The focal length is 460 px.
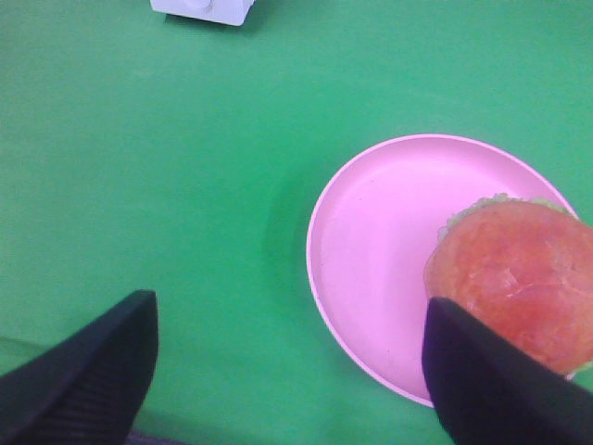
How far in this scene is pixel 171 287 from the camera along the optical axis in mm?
338

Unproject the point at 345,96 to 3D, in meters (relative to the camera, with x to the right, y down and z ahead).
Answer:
(0.045, -0.099, 0.426)

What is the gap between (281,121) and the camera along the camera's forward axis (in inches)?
16.15

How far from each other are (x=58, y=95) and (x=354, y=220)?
28.4 cm

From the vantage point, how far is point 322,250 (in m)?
0.34

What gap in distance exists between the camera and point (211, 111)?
41.3cm

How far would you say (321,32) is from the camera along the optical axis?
1.513ft

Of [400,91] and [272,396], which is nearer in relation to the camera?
[272,396]

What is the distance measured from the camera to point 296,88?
0.43 m

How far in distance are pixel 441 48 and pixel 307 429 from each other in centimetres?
36.4

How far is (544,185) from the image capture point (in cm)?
35.8

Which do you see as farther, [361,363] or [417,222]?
[417,222]

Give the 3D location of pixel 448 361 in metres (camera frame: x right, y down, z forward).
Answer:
(0.036, 0.037, 0.111)

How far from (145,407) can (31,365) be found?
25.8 cm

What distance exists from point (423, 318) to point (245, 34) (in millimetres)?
312

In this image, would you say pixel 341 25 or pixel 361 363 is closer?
pixel 361 363

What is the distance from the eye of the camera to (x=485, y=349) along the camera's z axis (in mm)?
96
